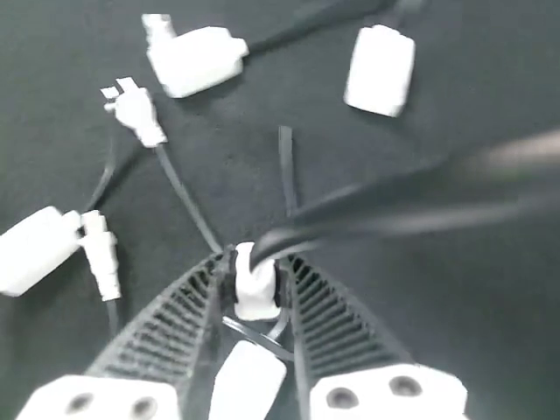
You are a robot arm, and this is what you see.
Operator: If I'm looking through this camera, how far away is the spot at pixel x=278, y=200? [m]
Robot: 0.249 metres.
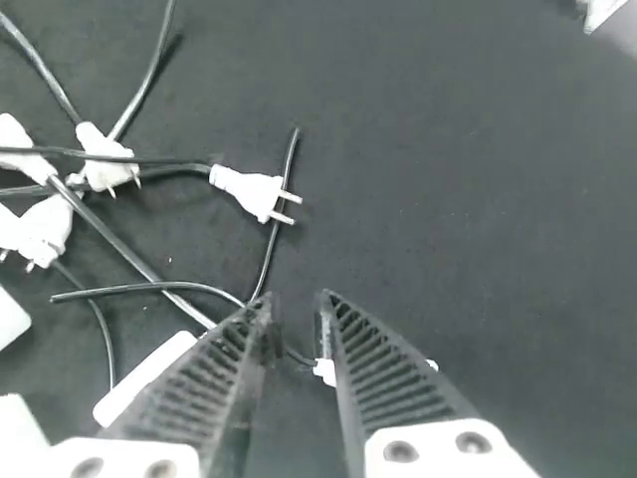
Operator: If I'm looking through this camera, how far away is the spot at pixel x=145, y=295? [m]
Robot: 0.215 metres.
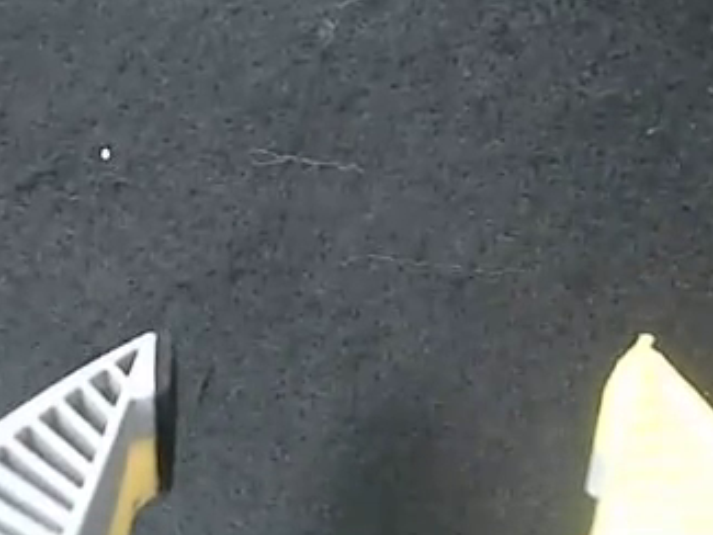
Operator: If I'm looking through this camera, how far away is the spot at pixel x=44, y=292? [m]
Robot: 0.179 metres.
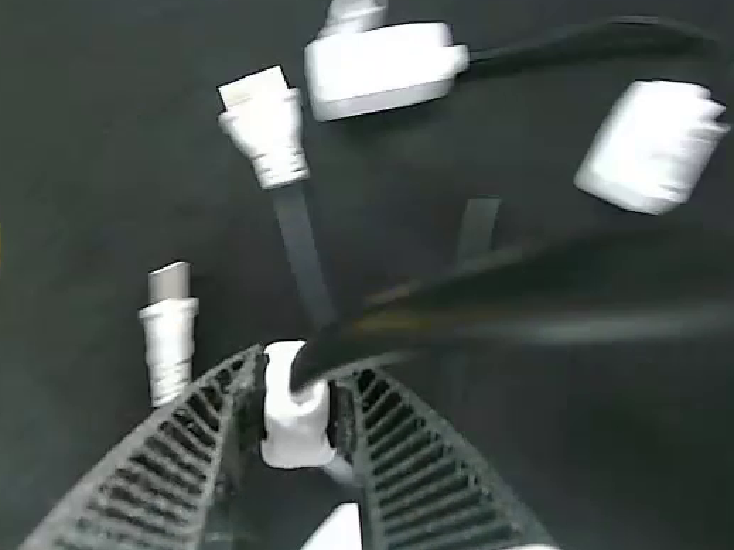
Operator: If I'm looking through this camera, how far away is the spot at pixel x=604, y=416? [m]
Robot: 0.260 metres.
